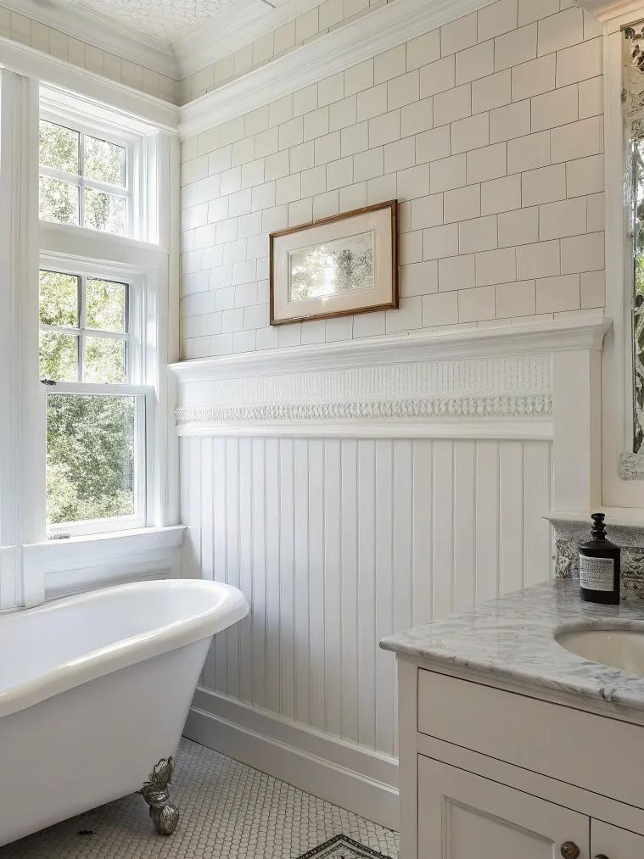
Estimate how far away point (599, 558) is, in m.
1.83
